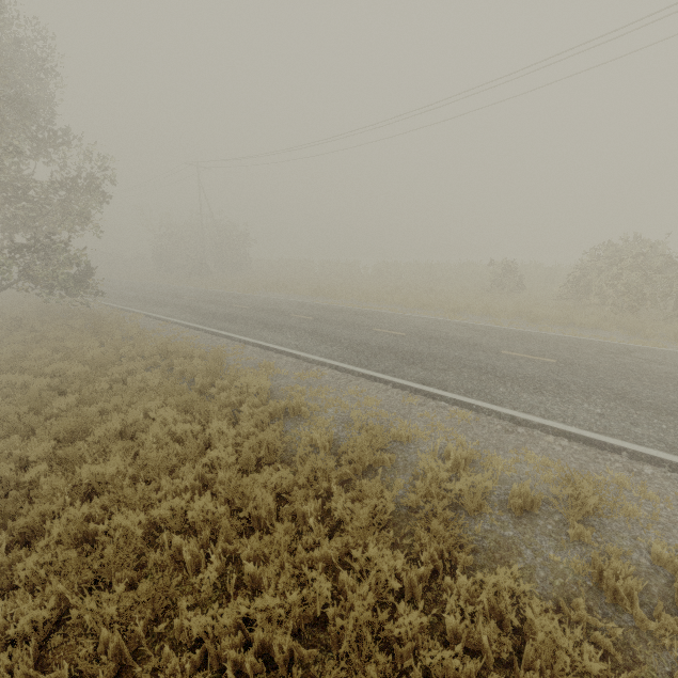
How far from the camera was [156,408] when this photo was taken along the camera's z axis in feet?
25.9

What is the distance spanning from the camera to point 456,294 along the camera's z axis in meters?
22.6

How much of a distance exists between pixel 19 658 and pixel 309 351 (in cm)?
914

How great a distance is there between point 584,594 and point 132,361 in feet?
39.8

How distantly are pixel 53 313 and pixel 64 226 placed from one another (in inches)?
298

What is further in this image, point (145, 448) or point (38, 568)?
point (145, 448)

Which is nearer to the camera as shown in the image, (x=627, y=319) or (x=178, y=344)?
(x=178, y=344)

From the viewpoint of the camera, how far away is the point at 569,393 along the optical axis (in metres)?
8.06

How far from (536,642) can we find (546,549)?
1.54 meters

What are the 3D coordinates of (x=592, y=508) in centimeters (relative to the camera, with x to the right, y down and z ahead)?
(349, 234, 471)

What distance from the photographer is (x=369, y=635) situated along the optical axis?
10.6ft

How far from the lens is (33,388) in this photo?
949cm

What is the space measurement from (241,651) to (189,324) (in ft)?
48.9

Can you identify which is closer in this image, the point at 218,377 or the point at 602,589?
the point at 602,589

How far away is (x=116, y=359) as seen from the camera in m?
12.0

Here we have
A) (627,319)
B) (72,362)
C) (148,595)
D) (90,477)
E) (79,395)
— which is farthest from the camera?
(627,319)

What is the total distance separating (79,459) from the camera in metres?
6.24

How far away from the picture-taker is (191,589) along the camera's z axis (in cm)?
426

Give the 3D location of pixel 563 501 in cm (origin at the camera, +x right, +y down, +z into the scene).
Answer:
(341, 247, 519)

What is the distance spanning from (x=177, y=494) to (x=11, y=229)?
19720 millimetres

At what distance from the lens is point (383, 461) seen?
6.14 m

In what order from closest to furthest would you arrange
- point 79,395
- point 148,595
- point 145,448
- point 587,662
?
point 587,662 → point 148,595 → point 145,448 → point 79,395

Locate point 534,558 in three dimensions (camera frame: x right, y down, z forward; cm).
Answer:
(248, 279, 433)
